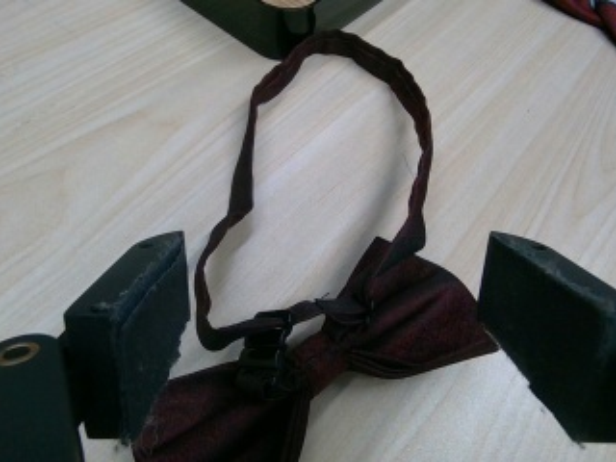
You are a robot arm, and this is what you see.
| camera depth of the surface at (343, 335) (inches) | 5.3 |
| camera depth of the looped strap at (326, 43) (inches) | 9.0 |
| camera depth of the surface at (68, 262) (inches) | 6.0 |
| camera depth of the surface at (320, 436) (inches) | 5.4 |
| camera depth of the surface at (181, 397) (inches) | 5.1 |
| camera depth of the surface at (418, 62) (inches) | 9.4 |
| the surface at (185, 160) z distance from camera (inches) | 7.2 |
